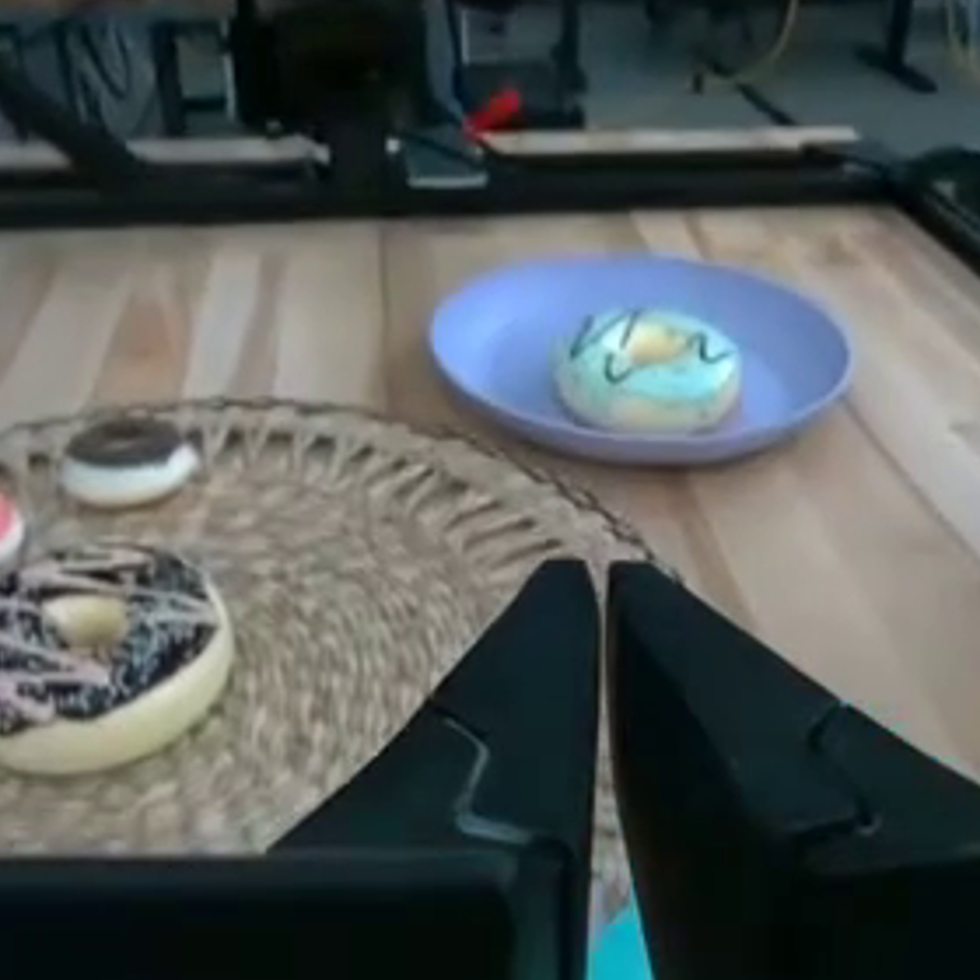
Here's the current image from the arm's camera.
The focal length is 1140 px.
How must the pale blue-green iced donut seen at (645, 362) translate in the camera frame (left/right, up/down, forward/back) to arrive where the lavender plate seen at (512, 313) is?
5.8 centimetres to the left; 3.0 centimetres up; 8.6 centimetres forward.
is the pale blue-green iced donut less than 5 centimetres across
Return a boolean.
False
